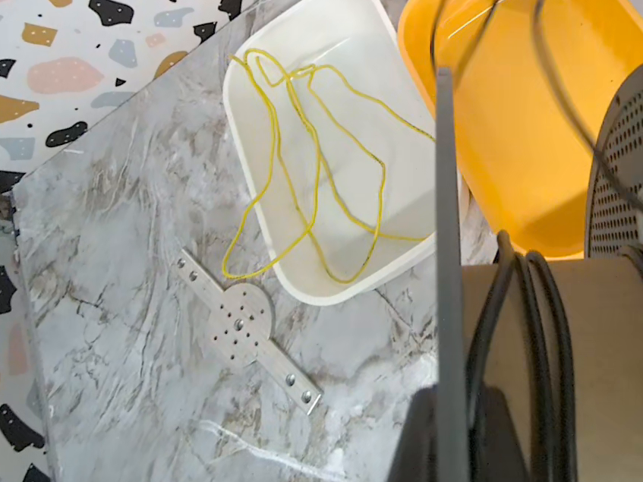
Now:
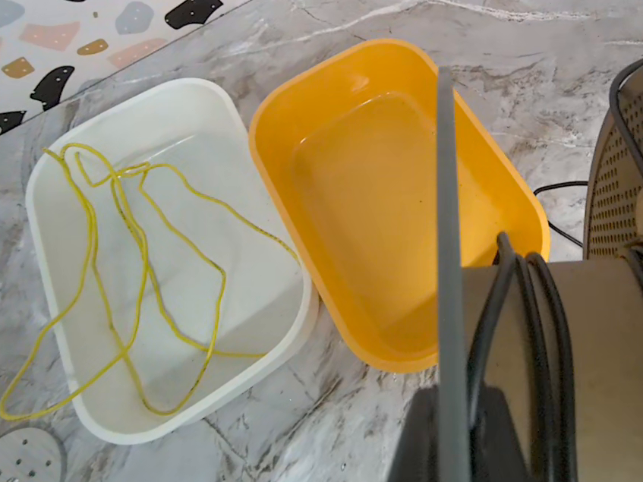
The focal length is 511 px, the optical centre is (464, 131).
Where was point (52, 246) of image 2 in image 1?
[246, 138]
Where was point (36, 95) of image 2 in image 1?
[222, 7]
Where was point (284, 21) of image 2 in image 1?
out of view
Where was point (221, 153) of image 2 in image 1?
[375, 54]
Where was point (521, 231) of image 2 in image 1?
out of view
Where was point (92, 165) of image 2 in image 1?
[269, 68]
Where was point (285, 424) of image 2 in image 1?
hidden
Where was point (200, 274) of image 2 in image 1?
[365, 165]
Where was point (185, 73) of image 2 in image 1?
out of view
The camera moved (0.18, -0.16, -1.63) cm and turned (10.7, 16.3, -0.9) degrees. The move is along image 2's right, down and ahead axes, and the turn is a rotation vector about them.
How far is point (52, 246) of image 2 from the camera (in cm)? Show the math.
In image 1: (246, 138)
Lens distortion: small, but non-square pixels can throw off triangulation
Depth ≈ 37.8 cm
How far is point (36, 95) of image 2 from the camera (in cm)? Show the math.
In image 1: (222, 7)
Lens distortion: small, but non-square pixels can throw off triangulation
Depth ≈ 50.8 cm
